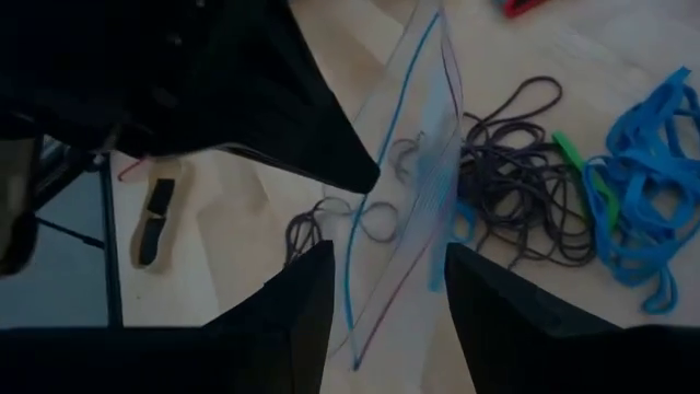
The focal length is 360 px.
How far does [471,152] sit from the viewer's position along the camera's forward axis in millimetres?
279

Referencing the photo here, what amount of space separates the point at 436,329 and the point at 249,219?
8.18 inches

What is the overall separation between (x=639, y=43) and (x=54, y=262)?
0.681m

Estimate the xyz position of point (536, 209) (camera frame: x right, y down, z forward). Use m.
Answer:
(0.125, 0.007, 0.241)

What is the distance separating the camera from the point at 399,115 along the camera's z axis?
0.329 metres

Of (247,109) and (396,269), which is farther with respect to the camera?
(396,269)

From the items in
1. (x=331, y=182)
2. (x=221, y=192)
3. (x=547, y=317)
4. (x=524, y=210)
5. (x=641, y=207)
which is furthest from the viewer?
(x=221, y=192)

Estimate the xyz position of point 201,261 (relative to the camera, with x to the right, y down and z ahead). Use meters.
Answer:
(-0.152, 0.062, 0.358)

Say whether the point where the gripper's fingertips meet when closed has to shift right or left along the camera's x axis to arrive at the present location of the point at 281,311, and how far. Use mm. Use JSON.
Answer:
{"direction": "left", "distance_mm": 23}

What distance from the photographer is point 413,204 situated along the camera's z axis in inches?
11.25

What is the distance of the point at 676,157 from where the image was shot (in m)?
0.211

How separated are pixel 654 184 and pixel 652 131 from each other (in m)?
0.035

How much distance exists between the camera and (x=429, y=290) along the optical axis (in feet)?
0.831

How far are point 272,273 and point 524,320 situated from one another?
276 millimetres

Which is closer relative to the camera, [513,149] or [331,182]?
[331,182]

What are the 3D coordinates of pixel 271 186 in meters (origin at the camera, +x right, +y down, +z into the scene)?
(-0.082, -0.013, 0.360)

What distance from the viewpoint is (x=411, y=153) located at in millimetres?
306

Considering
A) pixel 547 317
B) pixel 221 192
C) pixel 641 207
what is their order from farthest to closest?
pixel 221 192
pixel 641 207
pixel 547 317

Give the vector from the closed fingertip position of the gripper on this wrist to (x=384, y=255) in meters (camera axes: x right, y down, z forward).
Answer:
(0.014, 0.025, 0.169)

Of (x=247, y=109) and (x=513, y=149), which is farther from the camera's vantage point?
(x=513, y=149)

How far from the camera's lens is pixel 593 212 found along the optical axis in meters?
0.215

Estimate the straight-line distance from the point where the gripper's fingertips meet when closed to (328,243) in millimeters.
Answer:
19

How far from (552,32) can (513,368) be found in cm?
32.0

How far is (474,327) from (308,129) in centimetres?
7.7

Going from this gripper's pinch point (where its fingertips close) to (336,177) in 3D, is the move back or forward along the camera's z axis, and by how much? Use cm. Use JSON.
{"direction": "forward", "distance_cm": 2.0}

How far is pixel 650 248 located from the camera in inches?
7.76

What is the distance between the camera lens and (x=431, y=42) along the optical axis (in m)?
0.351
